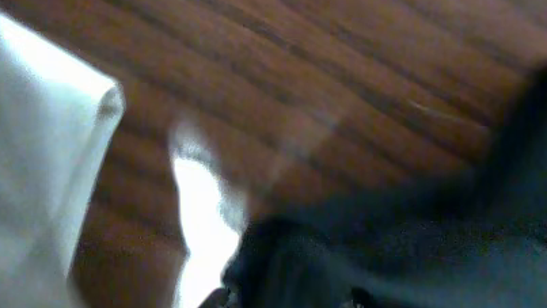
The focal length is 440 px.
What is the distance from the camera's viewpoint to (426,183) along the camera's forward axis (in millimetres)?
101

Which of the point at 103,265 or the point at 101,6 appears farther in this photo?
the point at 103,265

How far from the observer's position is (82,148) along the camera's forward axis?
0.293 ft

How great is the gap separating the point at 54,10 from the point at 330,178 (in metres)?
0.069

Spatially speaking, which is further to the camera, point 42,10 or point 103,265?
point 103,265

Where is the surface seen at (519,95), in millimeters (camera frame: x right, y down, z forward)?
(53, -13, 93)

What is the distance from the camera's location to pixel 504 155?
0.097 metres

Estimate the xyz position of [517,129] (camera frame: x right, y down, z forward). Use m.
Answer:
(0.054, -0.005, 0.095)

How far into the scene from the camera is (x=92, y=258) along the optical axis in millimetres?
114

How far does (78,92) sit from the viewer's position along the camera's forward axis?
8.7 centimetres

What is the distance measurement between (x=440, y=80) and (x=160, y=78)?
0.197 feet

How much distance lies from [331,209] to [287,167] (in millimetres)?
15

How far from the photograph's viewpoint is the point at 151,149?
0.102 meters

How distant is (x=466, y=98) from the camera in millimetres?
94

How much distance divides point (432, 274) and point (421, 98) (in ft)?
0.148

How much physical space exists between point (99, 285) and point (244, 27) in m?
0.077

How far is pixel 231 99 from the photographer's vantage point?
0.097m

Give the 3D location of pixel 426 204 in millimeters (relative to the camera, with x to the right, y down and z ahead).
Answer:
(36, 12, 103)

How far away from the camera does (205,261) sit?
11.2 centimetres
